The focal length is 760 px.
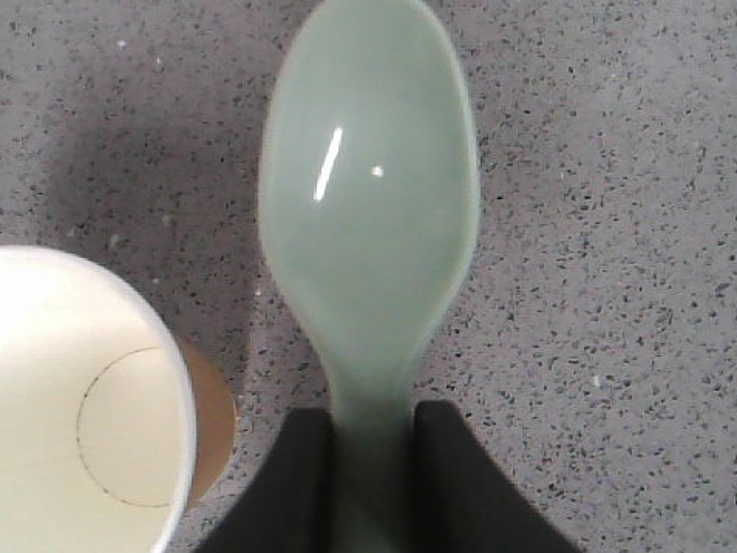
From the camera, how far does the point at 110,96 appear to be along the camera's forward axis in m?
0.309

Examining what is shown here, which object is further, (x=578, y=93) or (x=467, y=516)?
(x=578, y=93)

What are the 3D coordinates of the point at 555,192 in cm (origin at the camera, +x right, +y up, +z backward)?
(7.3, 3.3, -30.0)

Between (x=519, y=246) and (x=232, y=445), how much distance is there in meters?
0.131

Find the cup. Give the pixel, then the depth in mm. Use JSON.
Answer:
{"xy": [16, 454], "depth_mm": 238}

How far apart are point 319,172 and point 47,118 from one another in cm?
21.9

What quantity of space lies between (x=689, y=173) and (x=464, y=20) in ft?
0.357

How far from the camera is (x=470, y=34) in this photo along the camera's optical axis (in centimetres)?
31.2

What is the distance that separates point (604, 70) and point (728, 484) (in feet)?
0.542

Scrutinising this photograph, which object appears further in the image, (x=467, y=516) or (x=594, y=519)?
(x=594, y=519)

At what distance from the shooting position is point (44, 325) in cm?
22.3

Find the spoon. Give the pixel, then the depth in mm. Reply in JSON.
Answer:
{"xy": [371, 223], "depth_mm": 130}

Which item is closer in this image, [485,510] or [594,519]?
[485,510]

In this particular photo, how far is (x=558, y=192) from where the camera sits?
0.300 meters

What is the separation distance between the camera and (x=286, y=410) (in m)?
0.288

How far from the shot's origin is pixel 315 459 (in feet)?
0.320

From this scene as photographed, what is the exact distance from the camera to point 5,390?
22.8 centimetres

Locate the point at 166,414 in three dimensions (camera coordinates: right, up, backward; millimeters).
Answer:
(-75, -51, -283)

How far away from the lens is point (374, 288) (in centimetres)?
12.8
